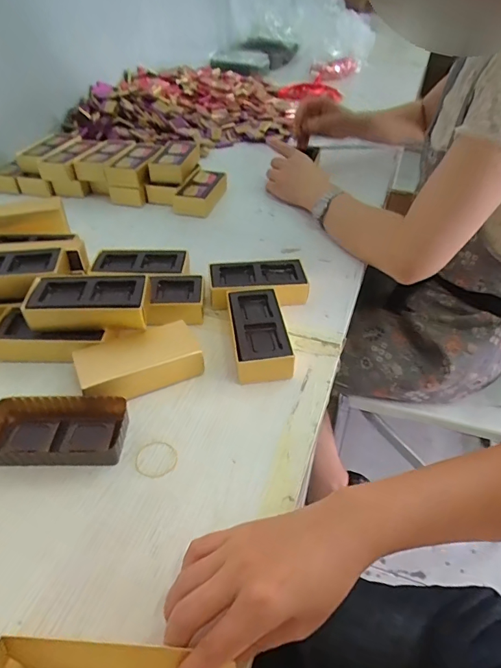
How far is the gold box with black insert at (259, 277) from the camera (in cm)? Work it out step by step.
Endpoints: (210, 287), (308, 282)
Actual size: about 11.8 cm
Size in pixels = sqrt((308 - 210)^2 + (287 - 282)^2) = 98 px
Focal length: about 440 px
Depth = focal length * actual size / size in pixels = 440 * 11.8 / 98 = 53.0 cm
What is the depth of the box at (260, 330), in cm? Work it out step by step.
Endpoints: (254, 289), (268, 382)
Actual size: about 9.9 cm
Size in pixels = sqrt((268 - 254)^2 + (382 - 289)^2) = 94 px
Depth = focal length * actual size / size in pixels = 440 * 9.9 / 94 = 46.3 cm
